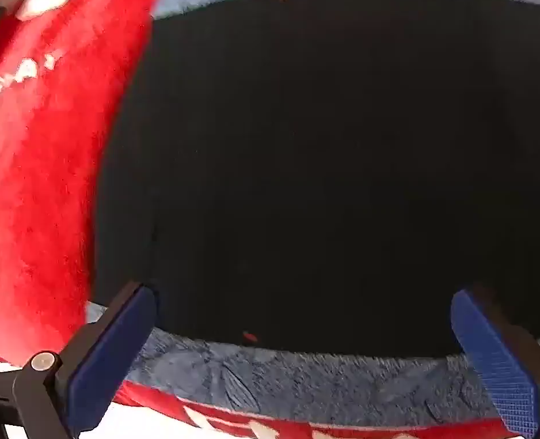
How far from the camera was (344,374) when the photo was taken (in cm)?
19.7

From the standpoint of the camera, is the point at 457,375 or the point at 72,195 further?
the point at 72,195

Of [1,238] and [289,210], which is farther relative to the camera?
[1,238]

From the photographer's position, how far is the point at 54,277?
27.7 centimetres

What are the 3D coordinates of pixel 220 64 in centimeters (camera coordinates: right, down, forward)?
(-4.0, -11.7, 25.3)

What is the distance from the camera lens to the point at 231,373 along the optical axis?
21.4 centimetres

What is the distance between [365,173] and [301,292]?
0.267 feet

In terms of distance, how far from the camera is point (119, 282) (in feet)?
0.781

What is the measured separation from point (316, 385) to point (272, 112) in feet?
0.590

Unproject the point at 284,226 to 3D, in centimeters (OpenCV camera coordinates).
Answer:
(0.8, 0.4, 21.5)

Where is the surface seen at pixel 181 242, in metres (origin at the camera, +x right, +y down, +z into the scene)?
(-0.058, 0.016, 0.230)

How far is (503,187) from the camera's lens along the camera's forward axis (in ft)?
0.616

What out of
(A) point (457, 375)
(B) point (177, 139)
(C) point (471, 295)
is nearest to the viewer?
(C) point (471, 295)

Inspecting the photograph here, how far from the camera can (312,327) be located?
0.666 feet

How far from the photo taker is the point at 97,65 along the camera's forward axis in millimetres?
312

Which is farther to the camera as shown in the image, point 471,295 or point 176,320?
point 176,320

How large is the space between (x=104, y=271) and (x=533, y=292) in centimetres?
29.3

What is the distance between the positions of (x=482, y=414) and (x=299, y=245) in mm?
169

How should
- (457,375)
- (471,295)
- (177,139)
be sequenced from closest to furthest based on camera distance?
(471,295) → (457,375) → (177,139)

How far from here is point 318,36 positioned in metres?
0.237

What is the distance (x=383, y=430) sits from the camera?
20.8 cm

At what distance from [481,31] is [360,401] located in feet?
0.909

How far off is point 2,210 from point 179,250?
23.2 cm
